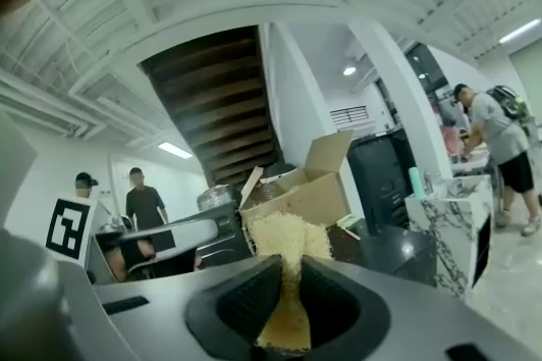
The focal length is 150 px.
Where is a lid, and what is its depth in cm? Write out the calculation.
Location: (327, 152)
Edge pixels: (322, 170), (334, 133)
Apparent size = √((334 − 322)² + (170 − 133)²) = 39 px
True size ≈ 24.9 cm
Distance from the camera = focal length × true size ÷ apparent size = 150 × 24.9 ÷ 39 = 95.8 cm
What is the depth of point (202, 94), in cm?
154.7
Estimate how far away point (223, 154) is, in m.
2.353
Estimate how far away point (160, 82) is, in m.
1.230
